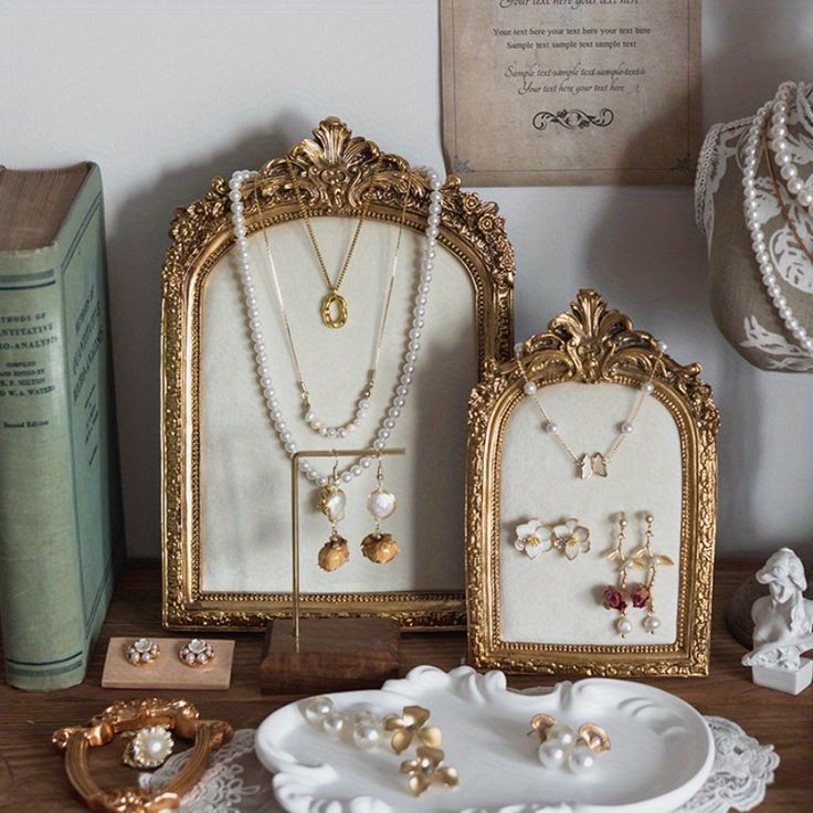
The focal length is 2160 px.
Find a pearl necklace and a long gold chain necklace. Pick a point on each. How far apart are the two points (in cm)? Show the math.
Pearl necklace: at (264, 355), depth ≈ 100.4 cm
Long gold chain necklace: at (292, 346), depth ≈ 100.5 cm
Difference across the image ≈ 1.3 cm
Depth difference = 100.5 - 100.4 = 0.1 cm
Straight-line distance = √(difference across the image² + depth difference²) = √(1.3² + 0.1²) = 1.3 cm
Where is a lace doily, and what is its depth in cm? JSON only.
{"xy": [255, 783], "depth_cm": 90.4}
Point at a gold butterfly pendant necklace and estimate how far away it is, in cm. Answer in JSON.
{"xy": [624, 428], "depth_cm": 97.0}
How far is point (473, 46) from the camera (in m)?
1.010
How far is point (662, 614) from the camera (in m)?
0.984
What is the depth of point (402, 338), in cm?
100.6
